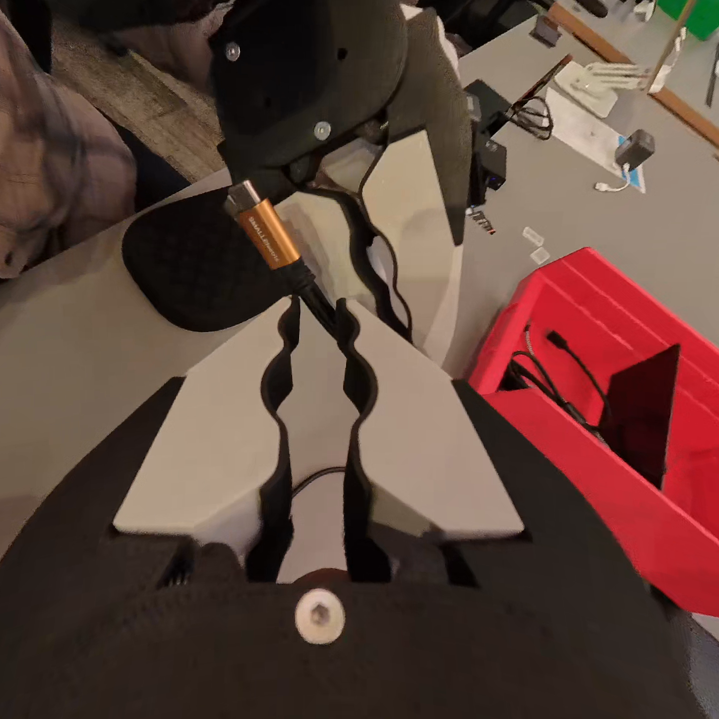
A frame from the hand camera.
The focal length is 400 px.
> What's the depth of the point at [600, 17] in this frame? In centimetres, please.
139.9
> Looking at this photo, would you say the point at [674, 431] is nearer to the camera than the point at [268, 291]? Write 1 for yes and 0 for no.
0
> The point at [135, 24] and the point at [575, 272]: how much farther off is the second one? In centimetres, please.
36.0
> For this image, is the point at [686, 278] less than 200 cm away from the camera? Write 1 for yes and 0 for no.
1
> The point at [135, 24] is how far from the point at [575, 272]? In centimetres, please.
45.1
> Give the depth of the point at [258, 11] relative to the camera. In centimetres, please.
12.6
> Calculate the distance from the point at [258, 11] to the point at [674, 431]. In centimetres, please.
57.4
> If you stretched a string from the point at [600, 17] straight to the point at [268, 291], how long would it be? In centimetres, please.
176.5
